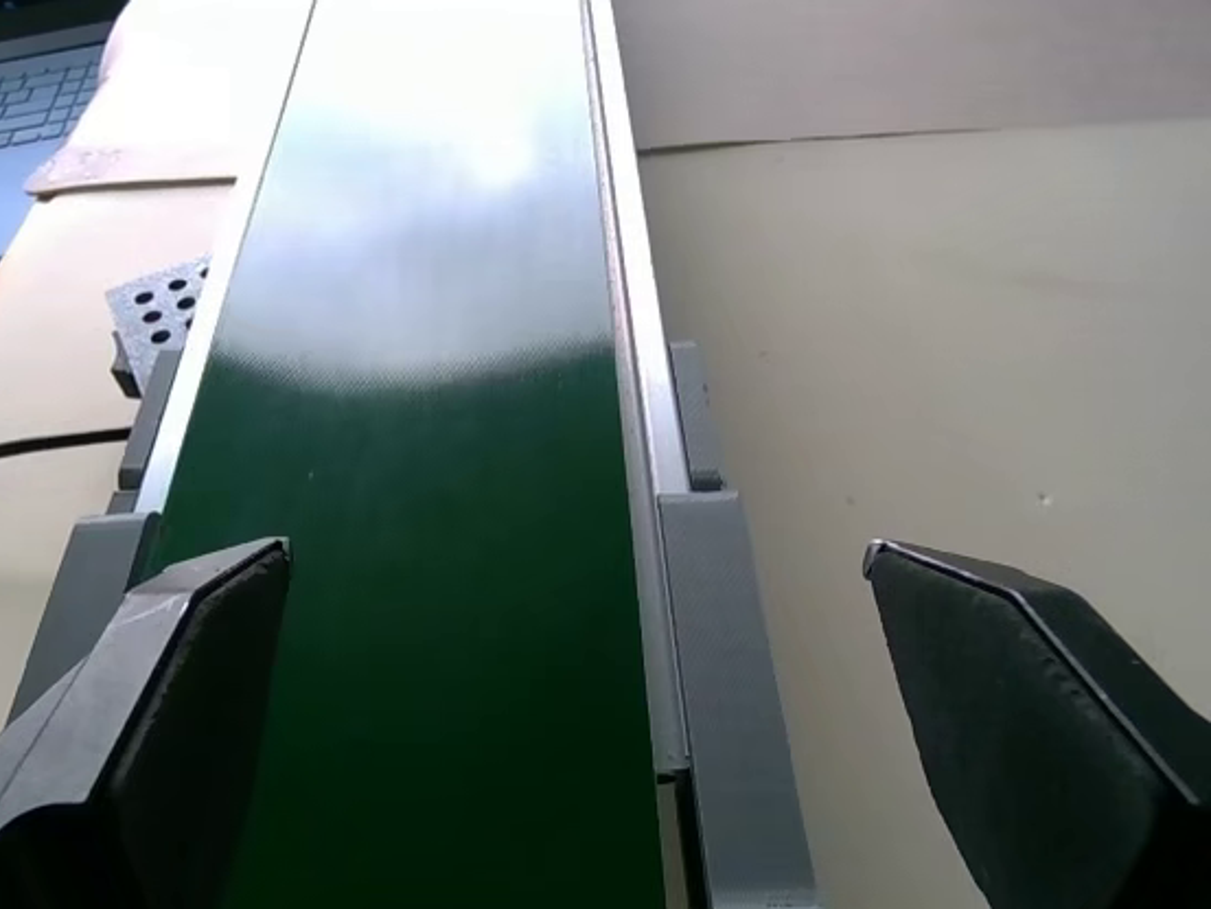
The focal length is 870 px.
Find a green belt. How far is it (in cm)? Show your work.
Location: (406, 410)
Edges: (163, 524), (624, 482)
Size in the image = √((624 - 163)² + (524 - 482)²) = 463 px
True size ≈ 7.7 cm
Distance from the camera = focal length × true size / size in the image = 870 × 7.7 / 463 = 14.5 cm
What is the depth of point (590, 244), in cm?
17.1
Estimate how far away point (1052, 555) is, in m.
0.203
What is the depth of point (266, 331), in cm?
16.6
